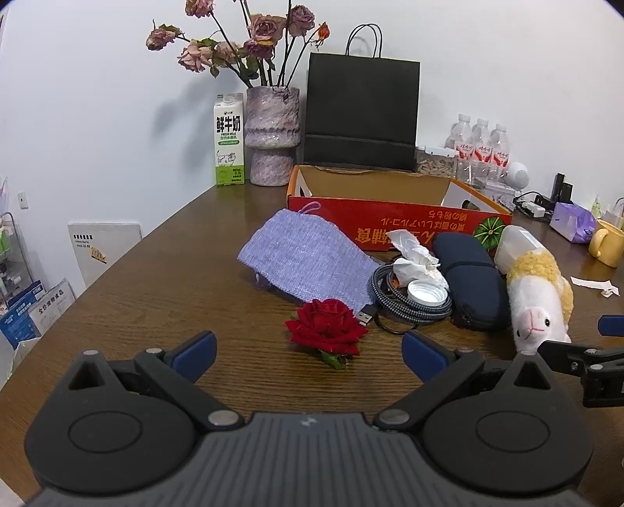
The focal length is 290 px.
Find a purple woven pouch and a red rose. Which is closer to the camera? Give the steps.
Purple woven pouch: at (300, 252), depth ≈ 29.5 cm
Red rose: at (326, 324), depth ≈ 20.9 cm
Compare the depths: 20.9 < 29.5
Closer: red rose
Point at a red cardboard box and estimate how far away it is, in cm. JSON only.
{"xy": [367, 203], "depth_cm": 34.7}
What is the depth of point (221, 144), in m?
0.65
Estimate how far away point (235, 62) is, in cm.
55.1
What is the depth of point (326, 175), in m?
0.56
